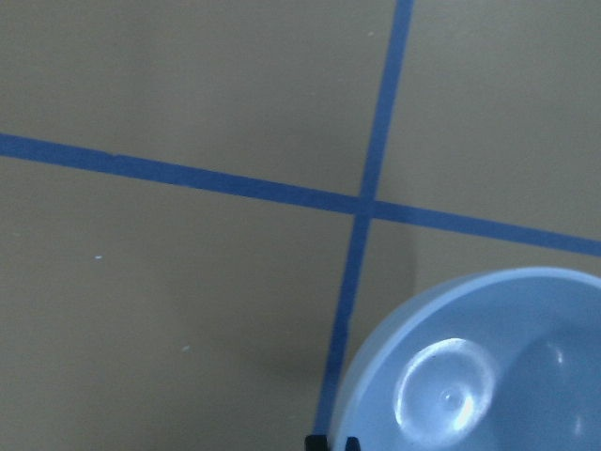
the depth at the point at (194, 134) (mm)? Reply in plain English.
The point at (194, 134) sits about 220 millimeters away.
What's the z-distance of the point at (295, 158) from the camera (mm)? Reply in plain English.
Roughly 233 millimeters.
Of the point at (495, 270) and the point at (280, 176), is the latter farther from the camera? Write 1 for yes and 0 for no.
0
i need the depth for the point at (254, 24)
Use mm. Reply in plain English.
About 223 millimeters.
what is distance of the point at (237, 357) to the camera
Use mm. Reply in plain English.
I'd estimate 233 millimeters.
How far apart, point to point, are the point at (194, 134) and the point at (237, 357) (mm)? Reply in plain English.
Best guess: 119 millimeters.
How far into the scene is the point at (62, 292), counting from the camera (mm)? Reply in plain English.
212 millimeters.
